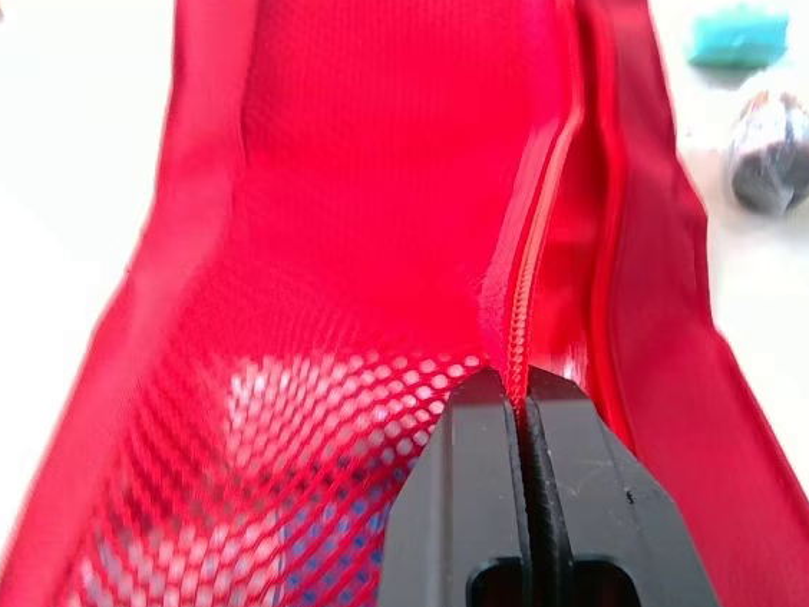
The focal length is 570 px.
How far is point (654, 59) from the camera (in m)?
0.188
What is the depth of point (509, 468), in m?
0.066
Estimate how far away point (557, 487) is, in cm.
6.3
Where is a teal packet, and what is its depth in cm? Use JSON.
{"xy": [735, 36], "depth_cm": 25.4}
